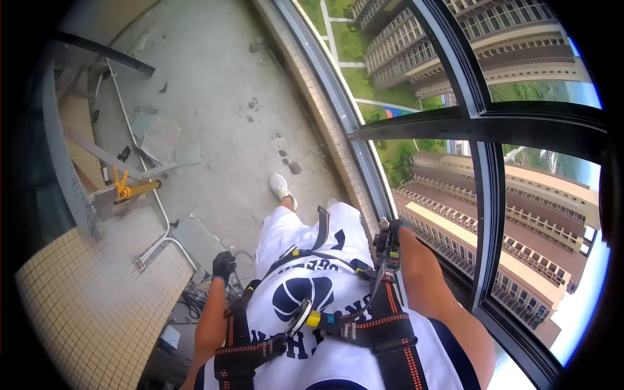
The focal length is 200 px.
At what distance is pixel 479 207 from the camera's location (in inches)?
13.90

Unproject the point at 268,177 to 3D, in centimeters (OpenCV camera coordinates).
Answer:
(-27.7, -13.7, 135.3)

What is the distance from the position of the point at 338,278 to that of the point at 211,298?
397 mm

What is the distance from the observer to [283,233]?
0.651 m

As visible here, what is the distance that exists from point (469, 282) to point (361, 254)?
0.533 metres

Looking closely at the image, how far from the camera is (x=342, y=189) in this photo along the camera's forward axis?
1433mm

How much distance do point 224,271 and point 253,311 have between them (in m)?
0.426

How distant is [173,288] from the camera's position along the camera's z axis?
1.110 m

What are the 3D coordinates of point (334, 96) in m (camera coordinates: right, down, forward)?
(0.144, -0.580, 1.042)

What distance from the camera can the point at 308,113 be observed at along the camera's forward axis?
126.3cm

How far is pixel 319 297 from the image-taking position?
287mm

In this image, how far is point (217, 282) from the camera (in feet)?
1.803

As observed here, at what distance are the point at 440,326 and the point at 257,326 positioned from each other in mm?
249

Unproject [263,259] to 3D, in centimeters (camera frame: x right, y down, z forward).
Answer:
(-13.7, 18.9, 57.4)

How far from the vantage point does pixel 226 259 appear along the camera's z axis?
2.147ft

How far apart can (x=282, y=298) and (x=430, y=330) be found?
8.94 inches

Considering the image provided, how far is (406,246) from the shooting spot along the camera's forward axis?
0.525 m

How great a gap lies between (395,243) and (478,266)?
1.104 ft
